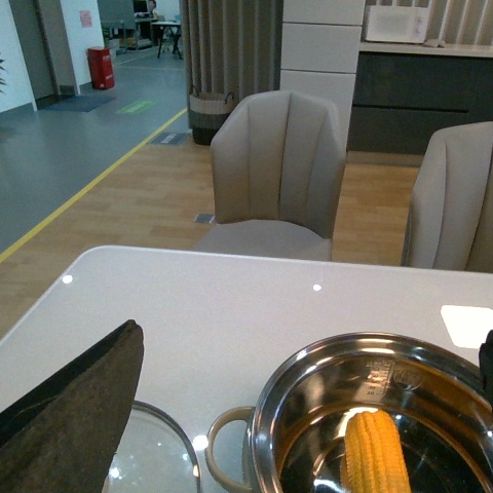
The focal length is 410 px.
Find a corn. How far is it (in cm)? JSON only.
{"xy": [374, 462], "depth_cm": 32.3}
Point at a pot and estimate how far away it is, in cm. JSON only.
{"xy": [345, 375], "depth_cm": 39.6}
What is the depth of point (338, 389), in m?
0.400
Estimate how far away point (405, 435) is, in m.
0.416
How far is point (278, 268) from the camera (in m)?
0.774
